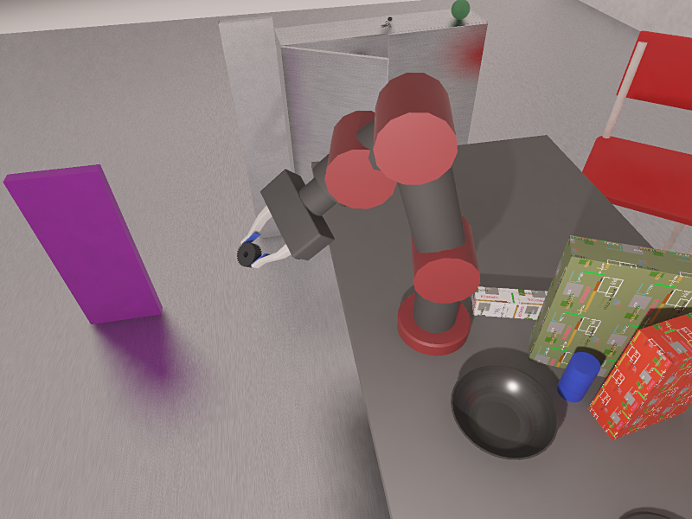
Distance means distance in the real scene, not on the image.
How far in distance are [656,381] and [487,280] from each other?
42.6 centimetres

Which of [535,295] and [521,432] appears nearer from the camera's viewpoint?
[521,432]

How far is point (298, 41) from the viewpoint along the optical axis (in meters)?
1.707

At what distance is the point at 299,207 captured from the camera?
79.5 centimetres

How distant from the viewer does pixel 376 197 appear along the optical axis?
75.3cm

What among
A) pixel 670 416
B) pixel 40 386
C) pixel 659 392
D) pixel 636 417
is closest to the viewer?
pixel 659 392

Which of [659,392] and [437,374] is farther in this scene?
[437,374]

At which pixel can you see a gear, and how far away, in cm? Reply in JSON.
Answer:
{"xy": [248, 253], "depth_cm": 85.7}

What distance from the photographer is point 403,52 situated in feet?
5.893

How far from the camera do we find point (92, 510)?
137.8cm

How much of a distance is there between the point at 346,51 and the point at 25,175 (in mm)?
1219

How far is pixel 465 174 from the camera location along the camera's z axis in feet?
4.464

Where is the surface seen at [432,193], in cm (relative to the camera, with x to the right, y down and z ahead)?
(12.4, -9.6, 70.0)

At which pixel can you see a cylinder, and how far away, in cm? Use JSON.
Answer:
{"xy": [578, 376], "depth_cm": 80.3}

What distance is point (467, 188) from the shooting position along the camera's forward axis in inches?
51.71

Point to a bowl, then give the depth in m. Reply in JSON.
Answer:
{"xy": [504, 412], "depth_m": 0.836}

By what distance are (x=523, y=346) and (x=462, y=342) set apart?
0.123m

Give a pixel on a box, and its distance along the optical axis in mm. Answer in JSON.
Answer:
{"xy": [648, 380], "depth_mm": 692}

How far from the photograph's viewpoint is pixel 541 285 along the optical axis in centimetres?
105.3

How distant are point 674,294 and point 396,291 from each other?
50.2 cm

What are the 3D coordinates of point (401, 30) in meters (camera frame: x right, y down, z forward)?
(0.203, -0.832, 1.764)
